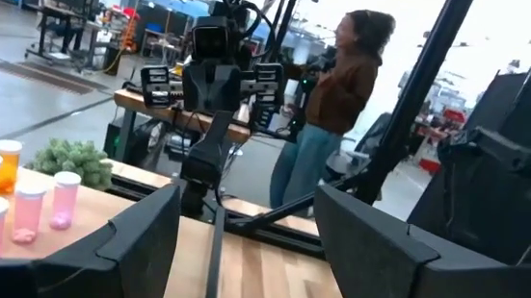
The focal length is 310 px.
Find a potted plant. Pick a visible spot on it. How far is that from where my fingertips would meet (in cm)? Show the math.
Where the fingertips would meet: at (253, 200), depth: about 11.0 cm
Potted plant: at (75, 157), depth: about 55.4 cm
Ahead = object depth - fingertip depth = 55.4 - 11.0 = 44.4 cm
Right of the fingertips: about -27.6 cm
Down from the fingertips: about 0.1 cm
Total distance = sqrt(ahead^2 + right^2 + down^2) = sqrt(44.4^2 + (-27.6)^2 + 0.1^2) = 52.3 cm
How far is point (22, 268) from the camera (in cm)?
3.5
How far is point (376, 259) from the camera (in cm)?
7.1
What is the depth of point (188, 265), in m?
0.347
